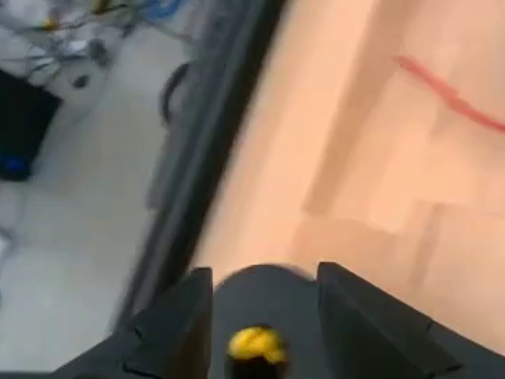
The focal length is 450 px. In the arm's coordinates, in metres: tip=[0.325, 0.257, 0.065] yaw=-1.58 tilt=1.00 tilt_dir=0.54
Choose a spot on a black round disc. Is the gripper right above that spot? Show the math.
Black round disc: at (266, 296)
Going straight down, the gripper lands at: (380, 328)
Gap right in the picture ≈ -0.026 m
Gap up in the picture ≈ 0.010 m
Picture right, in the arm's axes = (cos(yaw), sin(yaw)) = (cos(-1.58), sin(-1.58)) = (-0.009, -1.000)
Picture up, in the arm's axes = (-sin(yaw), cos(yaw)) = (1.000, -0.009)
Move = gap right × picture right + gap up × picture up = -0.026 × (-0.009, -1.000) + 0.010 × (1.000, -0.009) = (0.010, 0.026) m
Target = tip + move = (0.325, 0.257) + (0.010, 0.026) = (0.335, 0.283) m
Distance to move = √(0.010² + 0.026²) = 0.028 m
Lined up (within 0.02 m)? 0.028 ≥ 0.02, so no
